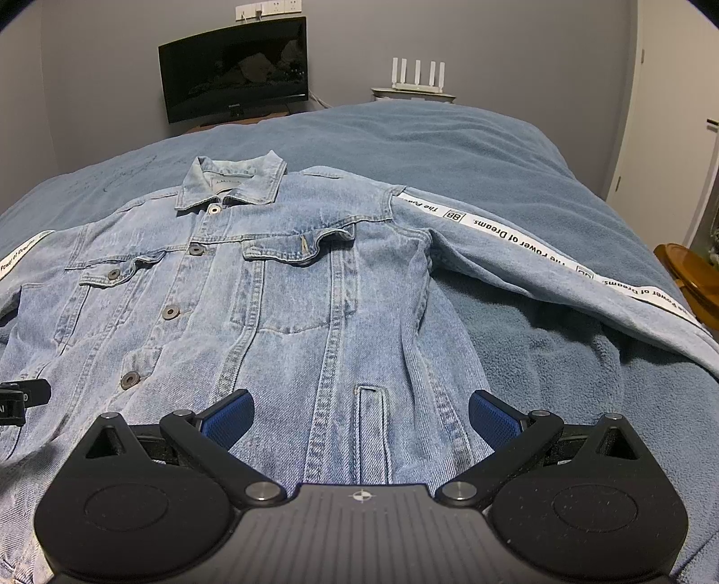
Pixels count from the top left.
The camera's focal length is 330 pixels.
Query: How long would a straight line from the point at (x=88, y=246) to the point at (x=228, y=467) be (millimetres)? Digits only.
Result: 525
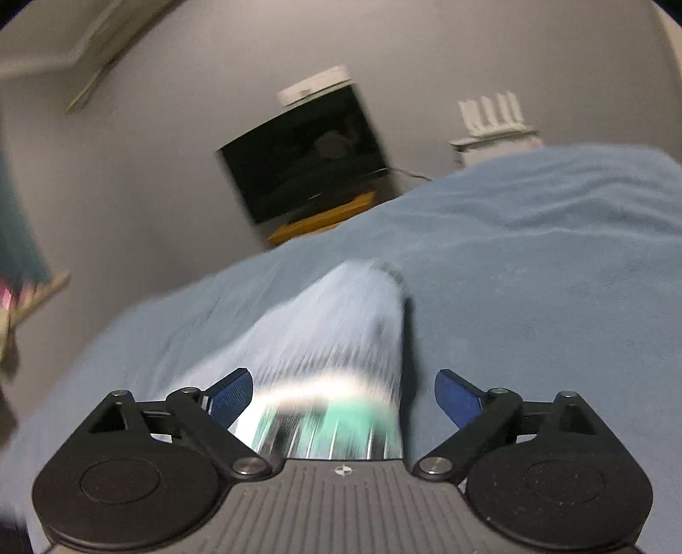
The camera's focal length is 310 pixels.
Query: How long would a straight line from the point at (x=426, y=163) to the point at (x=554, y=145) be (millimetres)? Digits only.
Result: 613
